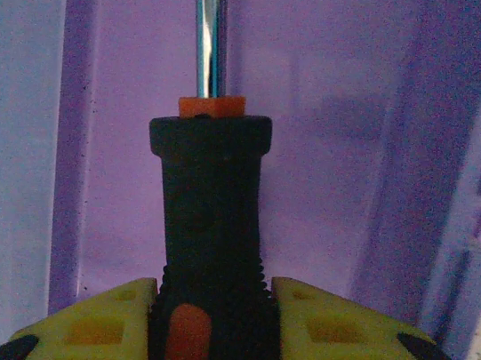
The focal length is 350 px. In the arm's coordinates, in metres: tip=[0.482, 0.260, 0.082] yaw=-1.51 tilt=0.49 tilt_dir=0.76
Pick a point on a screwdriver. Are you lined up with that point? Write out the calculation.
Screwdriver: at (209, 184)
Spot straight below the gripper: (215, 297)
Error right in the image ≈ 0.008 m
Error up in the image ≈ 0.035 m
Image right, in the arm's axes = (cos(yaw), sin(yaw)) = (cos(-1.51), sin(-1.51)) = (0.061, -0.998)
Image up, in the arm's axes = (-sin(yaw), cos(yaw)) = (0.998, 0.061)
Move = error right × image right + error up × image up = 0.008 × (0.061, -0.998) + 0.035 × (0.998, 0.061) = (0.035, -0.006) m
New position = tip + move = (0.482, 0.260) + (0.035, -0.006) = (0.517, 0.254) m
Length of the move = √(0.035² + (-0.006)²) = 0.036 m
Lined up (within 0.02 m)? 0.036 ≥ 0.02, so no
